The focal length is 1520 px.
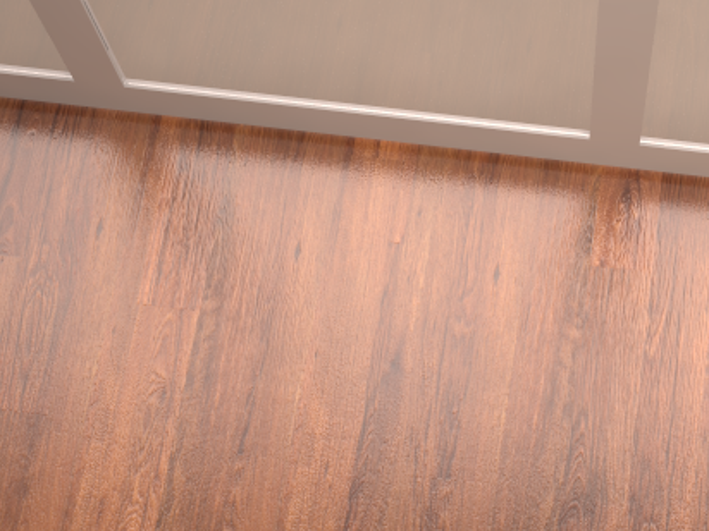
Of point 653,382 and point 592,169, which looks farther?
point 592,169

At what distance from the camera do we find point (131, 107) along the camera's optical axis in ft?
10.5

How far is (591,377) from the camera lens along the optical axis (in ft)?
9.56

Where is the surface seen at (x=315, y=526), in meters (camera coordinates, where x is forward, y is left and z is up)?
(2.86, 0.07, -0.49)

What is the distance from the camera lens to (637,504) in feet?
9.19

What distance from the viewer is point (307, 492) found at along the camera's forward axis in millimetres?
2885

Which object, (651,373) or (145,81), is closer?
(651,373)

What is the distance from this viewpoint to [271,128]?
3207 mm

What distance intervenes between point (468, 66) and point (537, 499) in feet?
2.66

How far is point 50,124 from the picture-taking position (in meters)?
3.26

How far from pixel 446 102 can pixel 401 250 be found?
309 millimetres

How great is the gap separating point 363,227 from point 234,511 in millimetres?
628

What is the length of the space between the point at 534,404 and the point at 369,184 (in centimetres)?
58

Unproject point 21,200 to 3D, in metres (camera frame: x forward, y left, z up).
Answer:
(3.20, 0.66, 0.12)

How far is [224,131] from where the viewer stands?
321 centimetres

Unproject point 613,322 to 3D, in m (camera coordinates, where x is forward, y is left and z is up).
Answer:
(2.96, -0.51, -0.11)

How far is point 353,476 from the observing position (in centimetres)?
289

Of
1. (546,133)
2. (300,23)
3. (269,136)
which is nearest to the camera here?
(300,23)

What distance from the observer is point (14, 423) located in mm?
3008

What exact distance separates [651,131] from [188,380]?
102cm

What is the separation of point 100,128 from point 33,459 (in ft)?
2.33

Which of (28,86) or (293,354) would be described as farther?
(28,86)

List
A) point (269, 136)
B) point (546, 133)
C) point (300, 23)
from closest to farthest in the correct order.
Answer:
point (300, 23) < point (546, 133) < point (269, 136)
